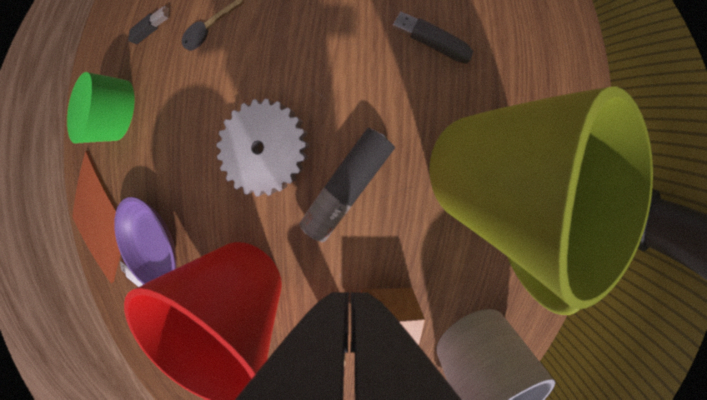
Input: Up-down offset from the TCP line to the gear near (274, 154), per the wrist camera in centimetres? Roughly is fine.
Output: up: 7
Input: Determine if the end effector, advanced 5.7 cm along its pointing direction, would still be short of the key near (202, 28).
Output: No
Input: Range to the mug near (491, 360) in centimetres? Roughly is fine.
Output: 11
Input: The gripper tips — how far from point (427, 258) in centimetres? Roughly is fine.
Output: 6
